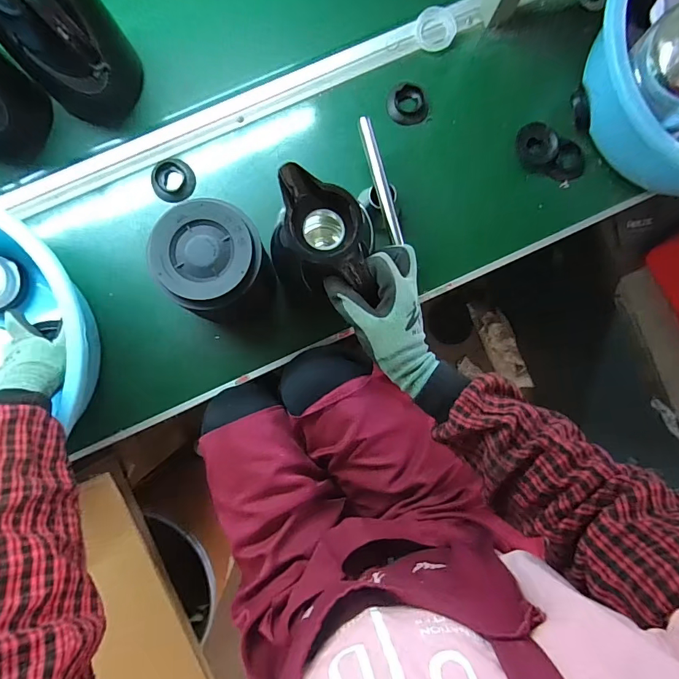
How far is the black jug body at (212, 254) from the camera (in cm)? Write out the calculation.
Opposite edges: (148, 261), (270, 261)
Physical size ≈ 15.5 cm
Apparent size = 270 - 148 = 122 px
Focal length ≈ 410 px
Depth = focal length · physical size / apparent size = 410 · 15.5 / 122 = 52.1 cm
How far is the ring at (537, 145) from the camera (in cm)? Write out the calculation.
Opposite edges: (537, 122), (537, 168)
Physical size ≈ 6.7 cm
Apparent size = 168 - 122 = 46 px
Depth = focal length · physical size / apparent size = 410 · 6.7 / 46 = 59.7 cm
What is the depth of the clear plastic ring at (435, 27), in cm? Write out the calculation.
Opposite edges: (435, 6), (435, 53)
Physical size ≈ 6.9 cm
Apparent size = 53 - 6 = 47 px
Depth = focal length · physical size / apparent size = 410 · 6.9 / 47 = 60.2 cm
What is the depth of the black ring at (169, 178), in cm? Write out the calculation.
Opposite edges: (173, 157), (173, 203)
Physical size ≈ 6.5 cm
Apparent size = 203 - 157 = 46 px
Depth = focal length · physical size / apparent size = 410 · 6.5 / 46 = 57.9 cm
